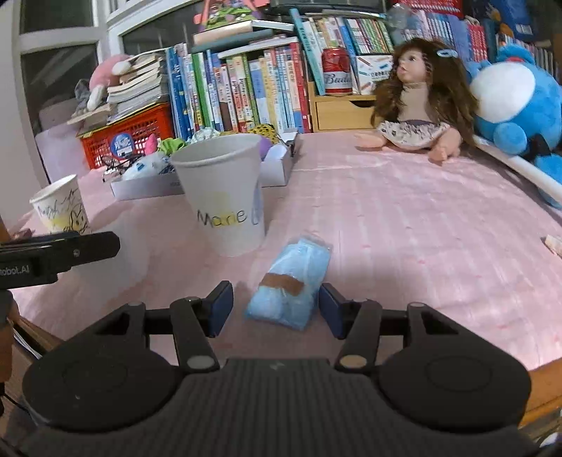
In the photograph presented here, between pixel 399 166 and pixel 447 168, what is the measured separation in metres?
0.077

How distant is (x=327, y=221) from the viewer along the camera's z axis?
248mm

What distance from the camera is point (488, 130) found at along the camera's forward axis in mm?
285

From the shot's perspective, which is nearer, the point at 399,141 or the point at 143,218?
the point at 143,218

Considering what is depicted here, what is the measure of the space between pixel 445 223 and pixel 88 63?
3.782ft

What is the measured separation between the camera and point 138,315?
0.244ft

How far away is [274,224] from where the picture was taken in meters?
0.256

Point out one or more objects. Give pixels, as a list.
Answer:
- blue plush (519, 104)

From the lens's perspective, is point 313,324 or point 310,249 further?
point 310,249

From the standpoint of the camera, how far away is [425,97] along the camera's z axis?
36.2 centimetres

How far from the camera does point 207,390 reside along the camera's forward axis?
47mm

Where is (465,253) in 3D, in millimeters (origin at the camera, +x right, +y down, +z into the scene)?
(153, 24, 174)

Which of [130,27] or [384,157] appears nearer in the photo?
[384,157]

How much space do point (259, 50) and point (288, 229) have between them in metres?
0.533

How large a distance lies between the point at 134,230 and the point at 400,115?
467 millimetres

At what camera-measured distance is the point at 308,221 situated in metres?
0.253

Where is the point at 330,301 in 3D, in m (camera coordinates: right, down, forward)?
(0.023, 0.034, 0.111)

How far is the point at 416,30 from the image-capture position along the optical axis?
16.48 inches
